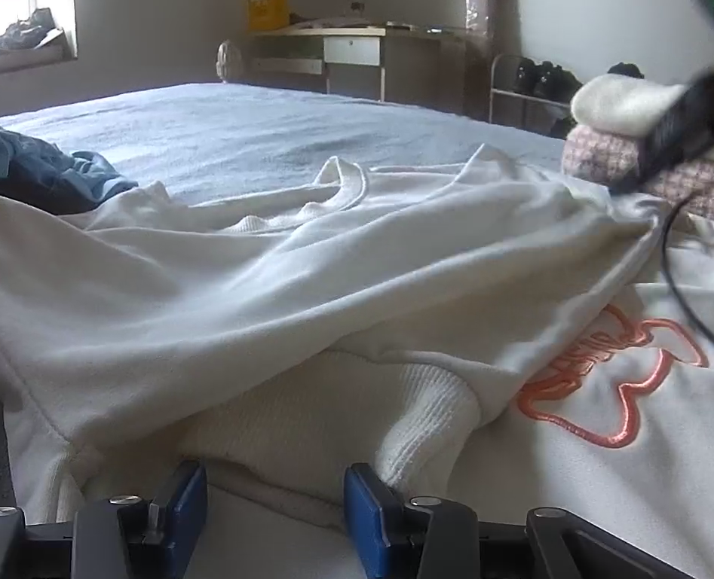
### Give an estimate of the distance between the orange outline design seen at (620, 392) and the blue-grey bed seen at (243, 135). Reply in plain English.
The distance from the orange outline design seen at (620, 392) to the blue-grey bed seen at (243, 135) is 57.9 centimetres.

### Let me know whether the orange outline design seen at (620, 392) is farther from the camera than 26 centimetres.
No

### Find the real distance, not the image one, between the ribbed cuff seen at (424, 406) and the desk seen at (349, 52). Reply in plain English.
The distance separating the ribbed cuff seen at (424, 406) and the desk seen at (349, 52) is roughly 186.1 centimetres.

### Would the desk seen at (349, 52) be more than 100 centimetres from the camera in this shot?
Yes

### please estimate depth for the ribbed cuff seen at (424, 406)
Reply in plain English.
The ribbed cuff seen at (424, 406) has a depth from the camera of 17.0 centimetres.

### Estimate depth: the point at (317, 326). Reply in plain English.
The camera sees the point at (317, 326) at a depth of 18.6 centimetres.

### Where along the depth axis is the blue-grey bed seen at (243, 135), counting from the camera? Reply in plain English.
The blue-grey bed seen at (243, 135) lies at roughly 67.3 centimetres from the camera.

